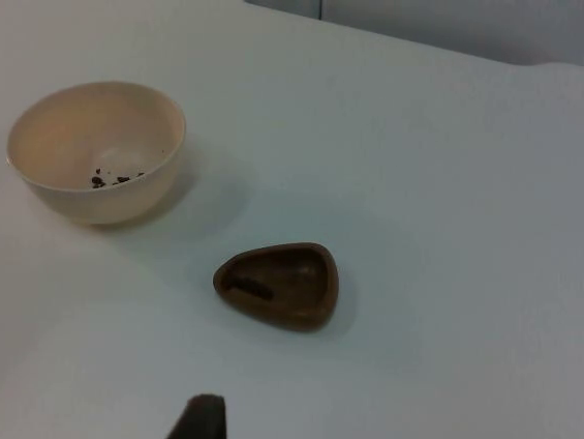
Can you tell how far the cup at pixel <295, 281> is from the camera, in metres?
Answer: Around 0.493 m.
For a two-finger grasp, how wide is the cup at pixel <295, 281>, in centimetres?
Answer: Around 6.4 cm.
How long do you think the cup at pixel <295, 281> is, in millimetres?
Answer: Around 94 mm.
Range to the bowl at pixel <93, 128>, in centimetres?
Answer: Around 58.2 cm.
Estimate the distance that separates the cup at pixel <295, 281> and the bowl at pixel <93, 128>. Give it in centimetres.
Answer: Around 24.3 cm.
